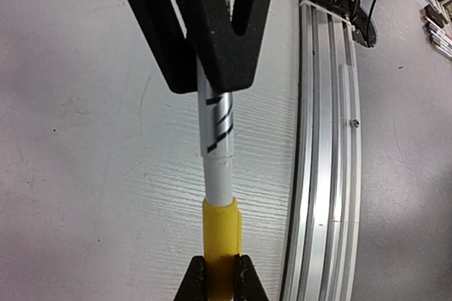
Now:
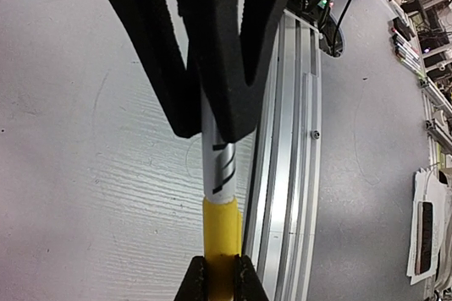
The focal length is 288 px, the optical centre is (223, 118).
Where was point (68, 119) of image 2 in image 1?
[116, 117]
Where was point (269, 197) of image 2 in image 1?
[312, 186]
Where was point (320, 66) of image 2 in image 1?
[355, 57]
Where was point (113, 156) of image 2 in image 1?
[160, 150]
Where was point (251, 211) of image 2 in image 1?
[296, 202]
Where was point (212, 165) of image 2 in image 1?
moved
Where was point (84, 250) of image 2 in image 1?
[133, 240]
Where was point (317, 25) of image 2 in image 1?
[349, 18]
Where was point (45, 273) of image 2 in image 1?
[95, 262]
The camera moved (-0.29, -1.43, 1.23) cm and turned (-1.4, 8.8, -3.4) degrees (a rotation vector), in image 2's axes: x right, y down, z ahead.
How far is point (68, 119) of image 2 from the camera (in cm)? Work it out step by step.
In image 1: (116, 117)
Lens distortion: too large to triangulate
Depth ≈ 21.8 cm
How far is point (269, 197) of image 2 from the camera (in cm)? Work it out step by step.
In image 1: (312, 186)
Lens distortion: too large to triangulate
Depth ≈ 29.6 cm
